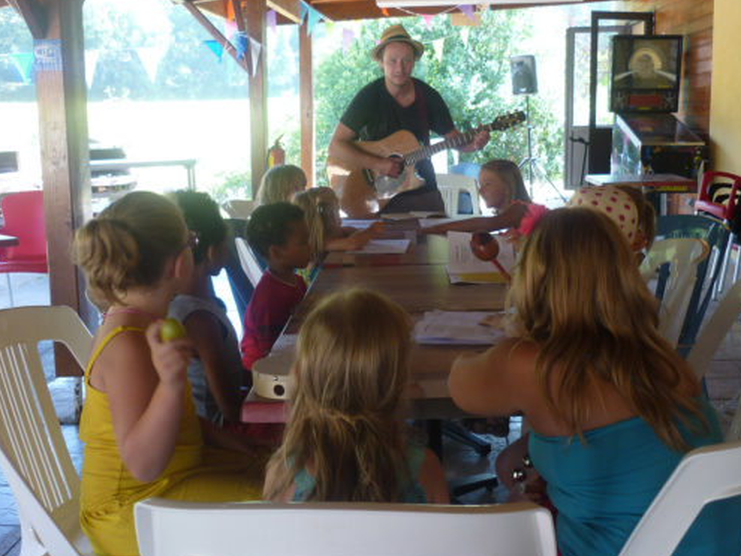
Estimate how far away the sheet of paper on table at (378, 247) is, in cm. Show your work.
Opposite edges: (353, 251), (407, 251)
True span ≈ 20.5 cm
Span in pixels = 407 − 353 = 54 px
Focal length ≈ 790 px
Depth = focal length × true span / span in pixels = 790 × 20.5 / 54 = 299.9 cm
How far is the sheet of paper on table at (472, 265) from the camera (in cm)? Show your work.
Opposite edges: (447, 258), (515, 258)
True span ≈ 22.0 cm
Span in pixels = 515 − 447 = 68 px
Depth = focal length × true span / span in pixels = 790 × 22.0 / 68 = 255.6 cm
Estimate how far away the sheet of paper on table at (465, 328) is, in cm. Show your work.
Opposite edges: (414, 327), (505, 330)
True span ≈ 20.5 cm
Span in pixels = √((505 − 414)² + (330 − 327)²) = 91 px
Depth = focal length × true span / span in pixels = 790 × 20.5 / 91 = 178.0 cm
